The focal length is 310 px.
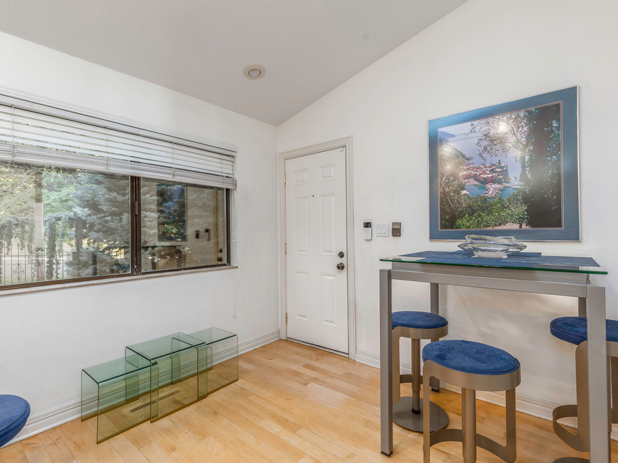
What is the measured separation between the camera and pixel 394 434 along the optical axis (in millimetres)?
1966

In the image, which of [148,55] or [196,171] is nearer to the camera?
[148,55]

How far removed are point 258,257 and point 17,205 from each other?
79.3 inches

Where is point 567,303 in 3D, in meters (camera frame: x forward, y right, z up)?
(2.00, 1.67, -0.46)

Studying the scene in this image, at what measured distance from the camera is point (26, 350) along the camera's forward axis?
1.96 m

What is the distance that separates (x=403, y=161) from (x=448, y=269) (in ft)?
4.53

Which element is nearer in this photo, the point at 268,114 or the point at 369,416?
the point at 369,416

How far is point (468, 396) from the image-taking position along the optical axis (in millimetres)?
1389

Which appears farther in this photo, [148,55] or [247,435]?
[148,55]

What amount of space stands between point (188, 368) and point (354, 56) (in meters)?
2.95

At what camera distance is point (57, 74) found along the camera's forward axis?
2113 millimetres

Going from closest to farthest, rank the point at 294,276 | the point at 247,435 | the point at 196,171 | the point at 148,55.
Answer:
the point at 247,435 < the point at 148,55 < the point at 196,171 < the point at 294,276

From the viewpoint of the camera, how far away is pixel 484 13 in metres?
2.29

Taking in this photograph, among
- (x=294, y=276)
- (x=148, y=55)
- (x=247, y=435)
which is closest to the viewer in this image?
(x=247, y=435)

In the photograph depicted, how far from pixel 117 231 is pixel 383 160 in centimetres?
230

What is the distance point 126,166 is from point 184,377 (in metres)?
1.71

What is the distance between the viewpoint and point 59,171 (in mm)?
2150

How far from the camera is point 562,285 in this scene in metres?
1.28

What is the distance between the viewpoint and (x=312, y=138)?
336 centimetres

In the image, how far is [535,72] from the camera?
2096 mm

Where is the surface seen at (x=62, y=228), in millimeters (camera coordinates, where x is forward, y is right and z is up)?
(2170, -1716, 24)

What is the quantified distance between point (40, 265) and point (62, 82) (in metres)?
1.25

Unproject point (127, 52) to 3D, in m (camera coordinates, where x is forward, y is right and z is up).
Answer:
(2.24, -1.31, 1.29)
